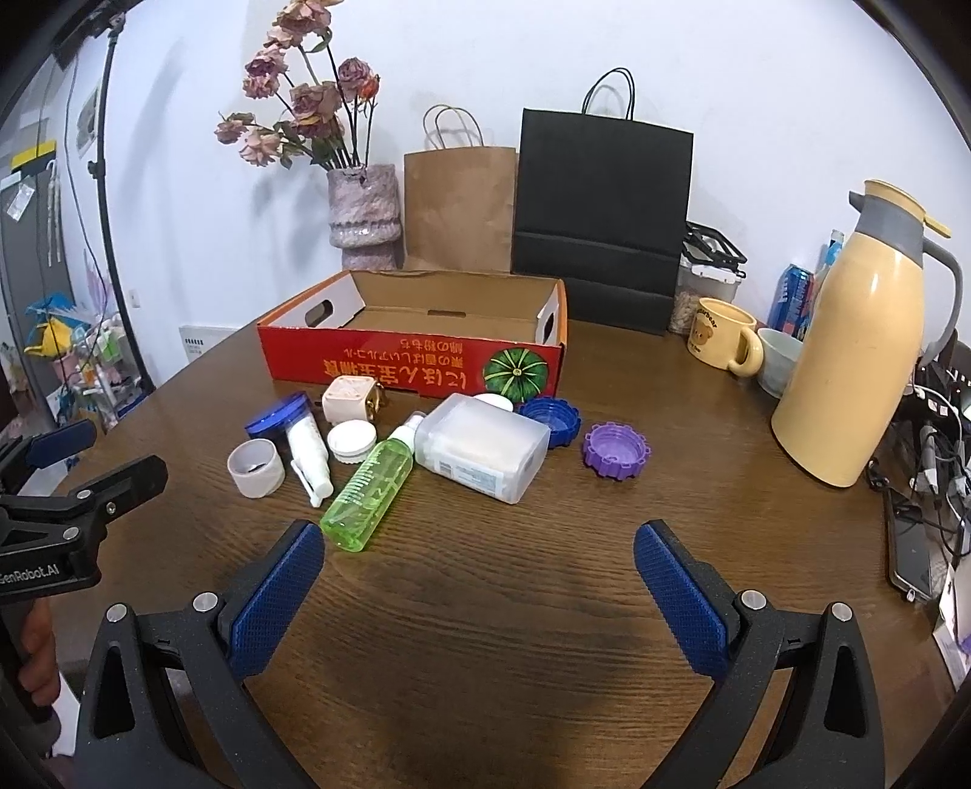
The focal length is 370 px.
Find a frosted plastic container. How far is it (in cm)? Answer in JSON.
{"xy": [487, 448], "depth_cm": 25.0}
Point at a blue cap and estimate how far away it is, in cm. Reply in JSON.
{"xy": [278, 417], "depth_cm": 27.2}
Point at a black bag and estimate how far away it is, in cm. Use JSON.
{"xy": [601, 193], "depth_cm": 43.7}
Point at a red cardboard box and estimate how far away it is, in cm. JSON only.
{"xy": [392, 318], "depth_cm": 52.4}
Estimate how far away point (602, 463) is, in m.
0.27
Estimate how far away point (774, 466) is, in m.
0.28
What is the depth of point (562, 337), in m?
0.32
